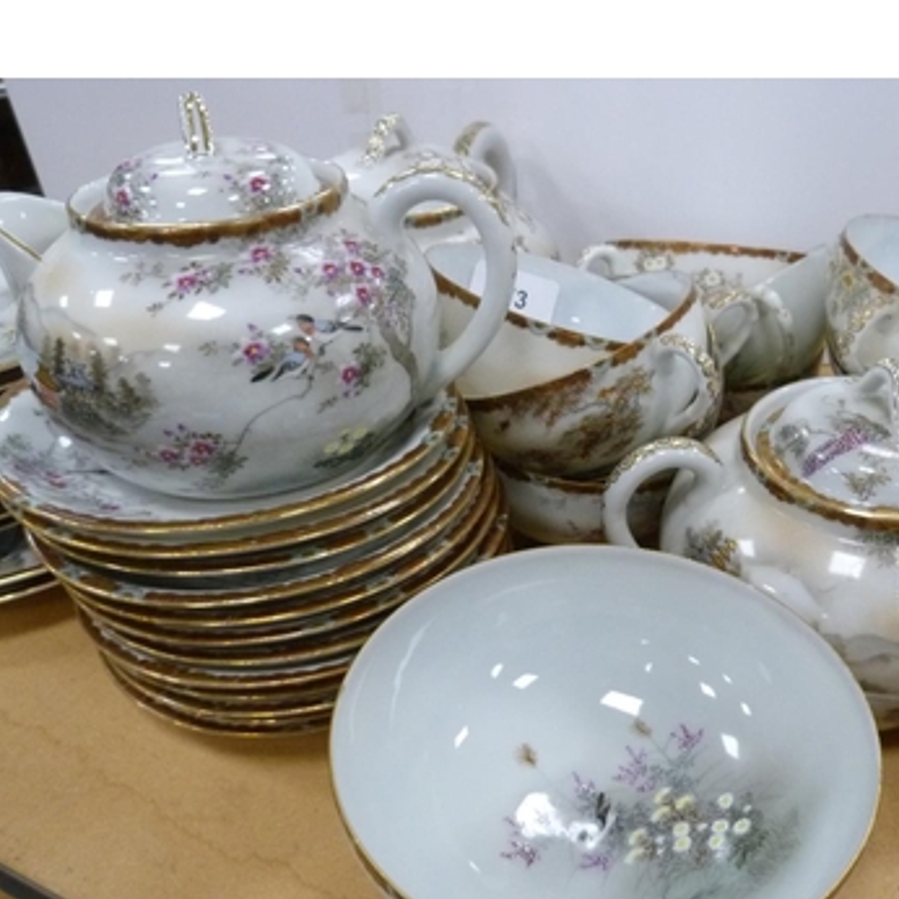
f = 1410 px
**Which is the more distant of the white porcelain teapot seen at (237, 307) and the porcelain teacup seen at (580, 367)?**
The porcelain teacup

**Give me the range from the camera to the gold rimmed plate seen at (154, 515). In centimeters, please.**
43.4cm

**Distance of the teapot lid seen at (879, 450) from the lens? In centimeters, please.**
44.4cm

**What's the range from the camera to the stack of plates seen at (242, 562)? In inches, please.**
17.1in

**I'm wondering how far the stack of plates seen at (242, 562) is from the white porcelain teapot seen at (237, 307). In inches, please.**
3.1in

